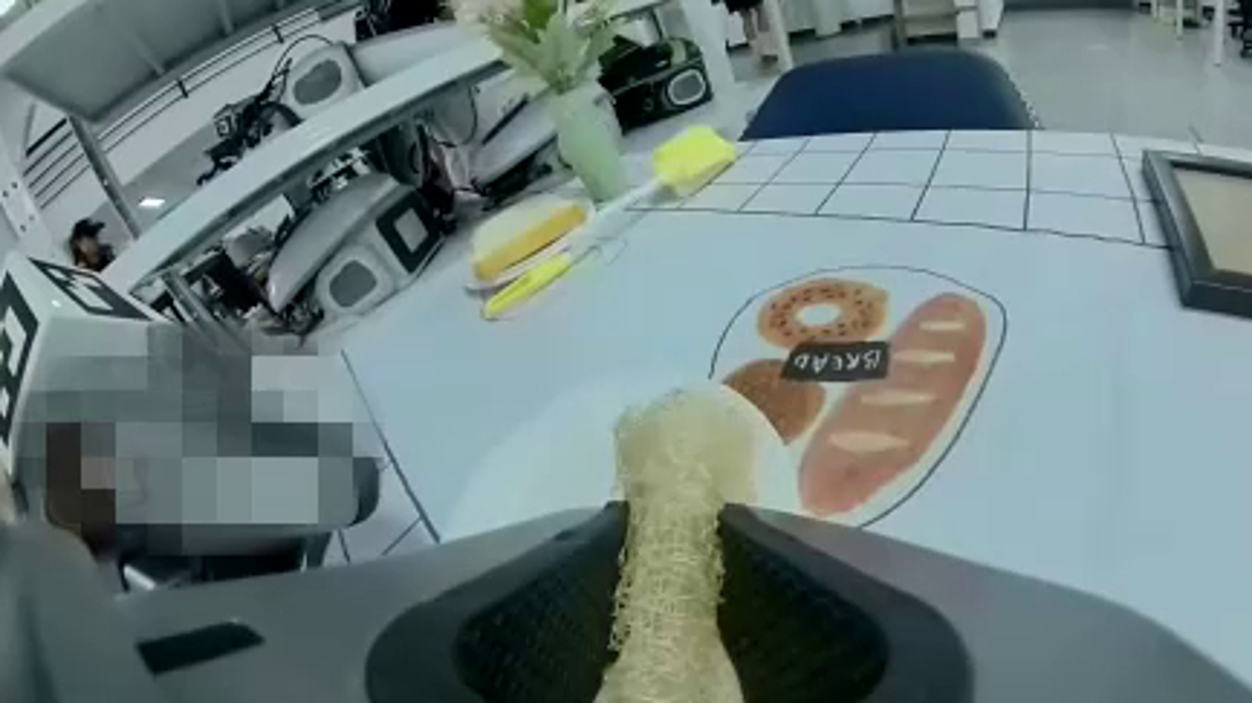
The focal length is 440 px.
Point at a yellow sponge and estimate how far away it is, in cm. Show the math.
Location: (527, 224)
Edges: (472, 260), (571, 199)
Apparent size = √((571 - 472)² + (260 - 199)²) = 116 px
True size ≈ 10.6 cm
Depth = focal length × true size / apparent size = 440 × 10.6 / 116 = 40.2 cm
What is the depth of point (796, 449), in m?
0.164
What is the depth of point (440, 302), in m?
0.422
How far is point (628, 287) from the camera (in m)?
0.311
